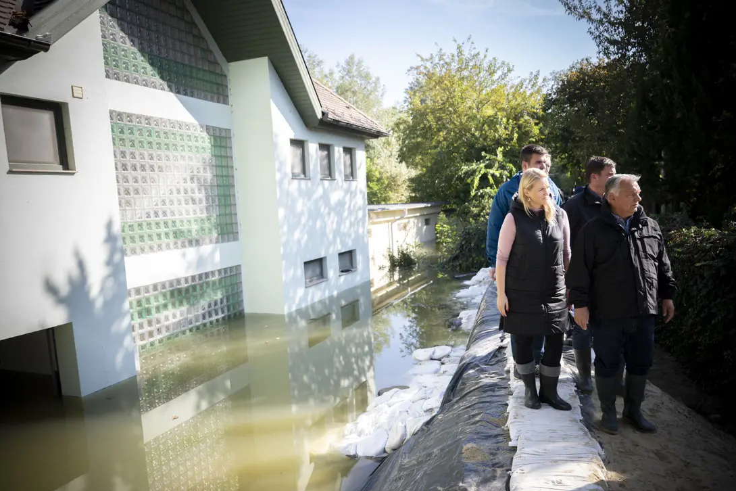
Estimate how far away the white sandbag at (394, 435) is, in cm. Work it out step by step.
Endpoints: (397, 422), (391, 452)
True size ≈ 32.9 cm
Size in pixels = √((397 - 391)² + (452 - 422)²) = 31 px
Focal length ≈ 520 px
Depth = focal length · true size / size in pixels = 520 · 32.9 / 31 = 551.9 cm
